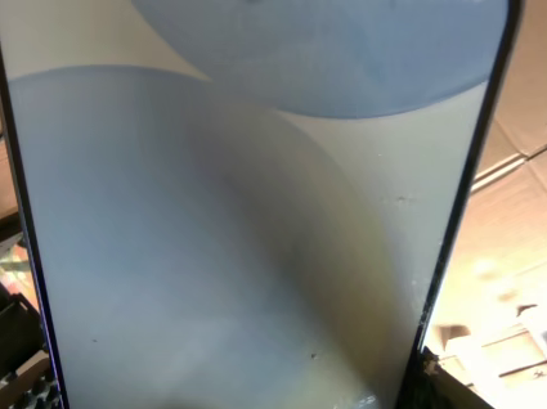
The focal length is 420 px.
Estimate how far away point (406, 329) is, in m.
0.082
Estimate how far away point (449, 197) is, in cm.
7.0
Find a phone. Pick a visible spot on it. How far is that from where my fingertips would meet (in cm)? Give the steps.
Where the fingertips would meet: pixel (210, 380), depth ≈ 9.5 cm
Phone: pixel (246, 134), depth ≈ 6.6 cm
Ahead = object depth - fingertip depth = 6.6 - 9.5 = -2.9 cm
Right of the fingertips ≈ 0.6 cm
Down from the fingertips ≈ -4.9 cm
Total distance = √(ahead² + right² + down²) = √((-2.9)² + 0.6² + (-4.9)²) = 5.7 cm
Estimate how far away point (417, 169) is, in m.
0.068
